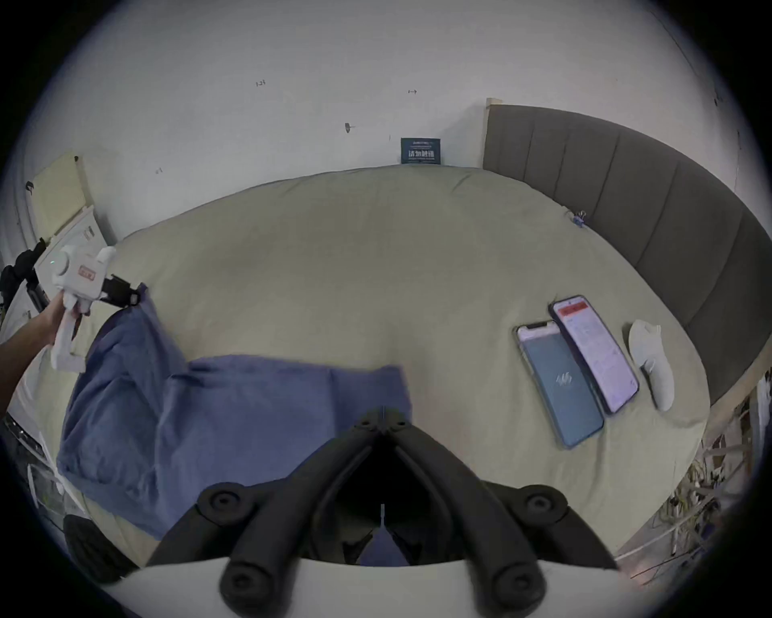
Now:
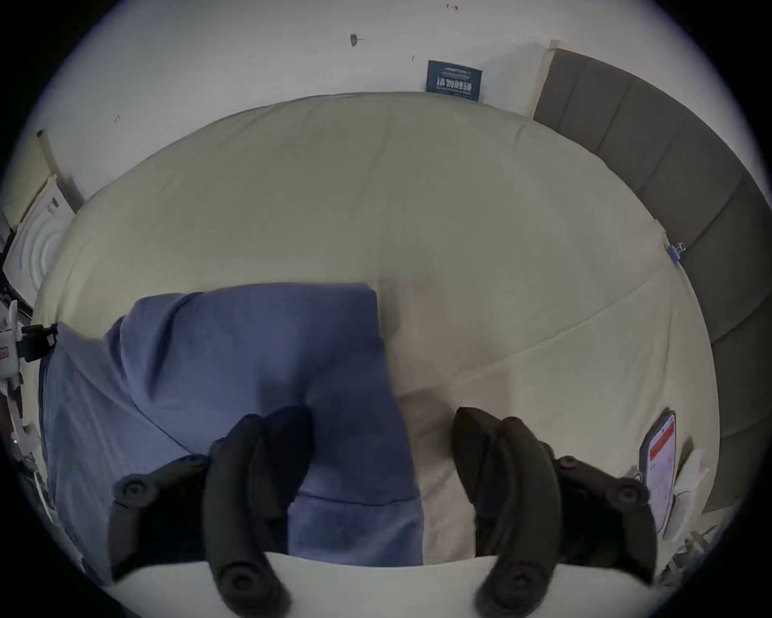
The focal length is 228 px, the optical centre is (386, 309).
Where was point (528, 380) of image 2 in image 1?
[443, 270]
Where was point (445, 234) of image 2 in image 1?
[404, 233]
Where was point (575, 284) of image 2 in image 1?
[472, 242]
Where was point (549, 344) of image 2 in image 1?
[454, 260]
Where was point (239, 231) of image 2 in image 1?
[308, 239]
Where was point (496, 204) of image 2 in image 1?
[431, 219]
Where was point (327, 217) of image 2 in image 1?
[352, 232]
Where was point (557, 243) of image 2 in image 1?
[463, 229]
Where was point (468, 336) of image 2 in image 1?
[413, 259]
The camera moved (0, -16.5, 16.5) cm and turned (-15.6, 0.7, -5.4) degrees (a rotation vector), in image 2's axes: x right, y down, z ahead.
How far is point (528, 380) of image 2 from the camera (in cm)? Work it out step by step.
Same point in image 1: (443, 270)
Lens distortion: too large to triangulate
Depth by eye ≈ 11.2 cm
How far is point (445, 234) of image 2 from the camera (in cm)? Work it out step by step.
Same point in image 1: (404, 233)
Lens distortion: small
With the camera's turn undone = (404, 233) rotated by (15.6, -0.7, 5.4) degrees = (415, 158)
Disparity in y = 158 − 234 = -76 px
Pixels from centre = 158 − 309 = -151 px
Depth = (focal length × move down − pixels from centre × move ahead) / disparity = (228 × (-16.5) − (-151) × 16.5) / (-76) = (-3762 − (-2491.5)) / (-76) = -1270.5 / (-76) = 16.7 cm
